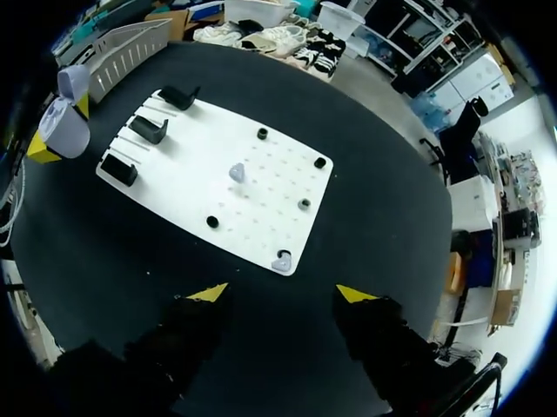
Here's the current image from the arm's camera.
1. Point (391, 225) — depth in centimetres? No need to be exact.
Around 25 cm
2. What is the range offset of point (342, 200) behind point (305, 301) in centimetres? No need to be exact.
Around 4 cm
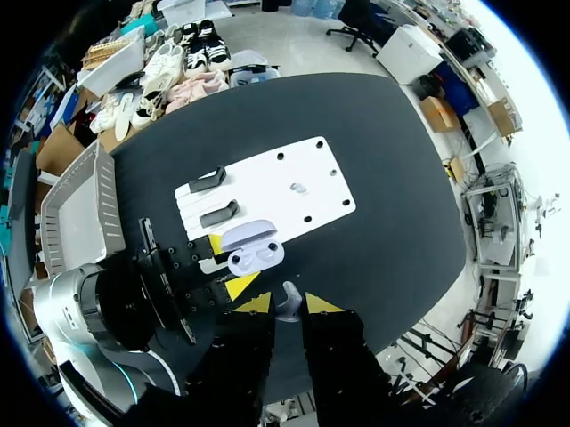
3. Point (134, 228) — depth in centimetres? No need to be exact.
Around 28 cm
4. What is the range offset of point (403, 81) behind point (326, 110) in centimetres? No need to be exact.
Around 97 cm
